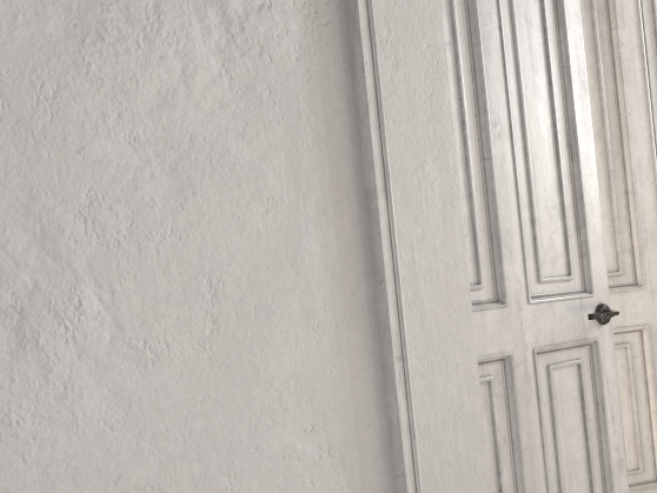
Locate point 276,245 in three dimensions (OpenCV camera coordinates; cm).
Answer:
(-14, 0, 292)

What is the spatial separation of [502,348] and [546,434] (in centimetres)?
39

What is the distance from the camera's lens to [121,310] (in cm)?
261

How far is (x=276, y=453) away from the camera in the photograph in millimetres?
2847

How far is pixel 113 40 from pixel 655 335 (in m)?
2.74

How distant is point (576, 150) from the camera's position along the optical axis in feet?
12.6

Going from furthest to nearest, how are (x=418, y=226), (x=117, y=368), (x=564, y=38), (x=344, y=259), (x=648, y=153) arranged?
(x=648, y=153), (x=564, y=38), (x=418, y=226), (x=344, y=259), (x=117, y=368)

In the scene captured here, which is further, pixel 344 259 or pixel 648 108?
pixel 648 108

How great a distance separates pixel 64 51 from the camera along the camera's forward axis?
2.60 m

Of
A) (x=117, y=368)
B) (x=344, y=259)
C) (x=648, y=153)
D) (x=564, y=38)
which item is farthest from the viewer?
(x=648, y=153)

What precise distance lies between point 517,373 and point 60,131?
5.71ft

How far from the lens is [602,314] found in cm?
372

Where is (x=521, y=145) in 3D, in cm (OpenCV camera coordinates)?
(68, -36, 368)

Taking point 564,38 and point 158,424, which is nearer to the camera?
point 158,424

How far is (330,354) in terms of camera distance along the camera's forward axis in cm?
300

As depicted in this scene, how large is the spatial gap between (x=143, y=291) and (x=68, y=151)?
382 millimetres

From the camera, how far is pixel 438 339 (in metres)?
3.27

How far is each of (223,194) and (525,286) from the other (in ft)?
4.12

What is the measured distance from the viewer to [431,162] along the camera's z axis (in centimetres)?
333

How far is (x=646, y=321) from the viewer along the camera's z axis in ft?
14.4

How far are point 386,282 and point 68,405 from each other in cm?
101

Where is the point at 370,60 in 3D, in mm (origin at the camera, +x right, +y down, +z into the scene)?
(129, -566, 3208)

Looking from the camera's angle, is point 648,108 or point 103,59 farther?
point 648,108
